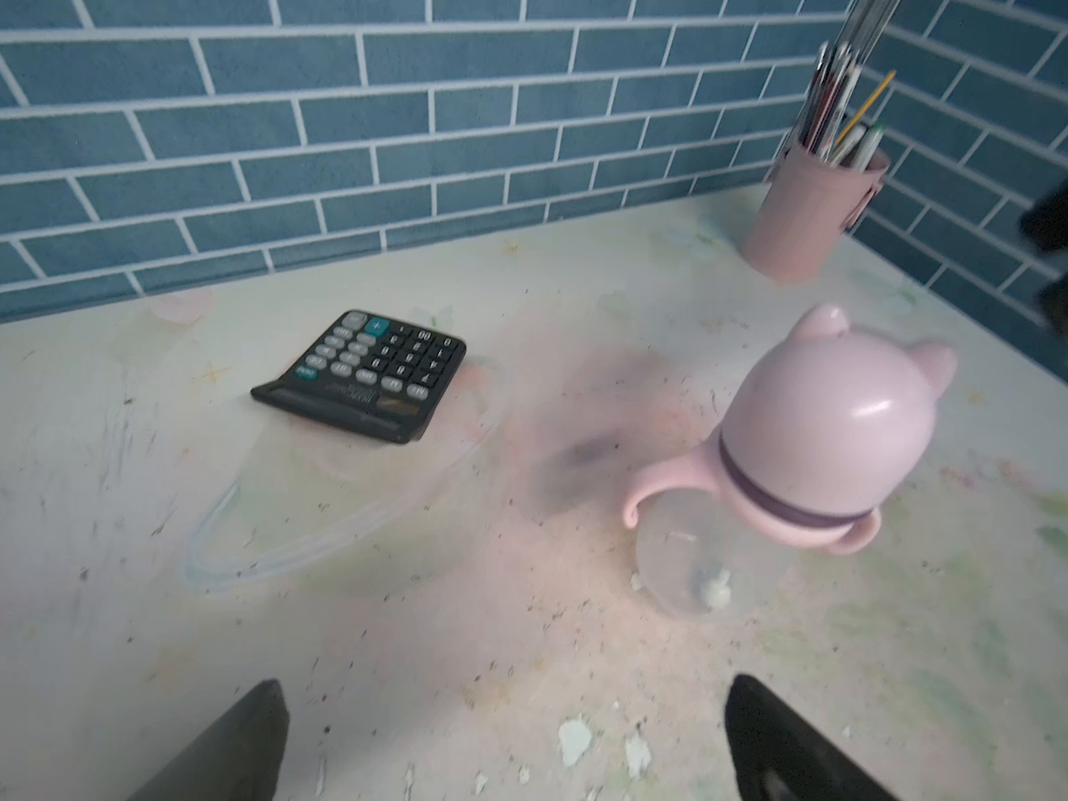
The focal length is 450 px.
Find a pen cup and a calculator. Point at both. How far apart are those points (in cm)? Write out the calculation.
Pen cup: pixel (820, 195), depth ≈ 45.9 cm
Calculator: pixel (370, 379), depth ≈ 35.2 cm
Offset in the image plane ≈ 46.8 cm
Depth offset = 45.9 - 35.2 = 10.7 cm
Total distance = √(offset in the image plane² + depth offset²) = √(46.8² + 10.7²) = 48.0 cm
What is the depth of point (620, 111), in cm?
52.8
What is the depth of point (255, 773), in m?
0.082
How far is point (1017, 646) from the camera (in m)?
0.301
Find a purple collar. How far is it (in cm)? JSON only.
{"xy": [797, 515], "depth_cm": 18.7}
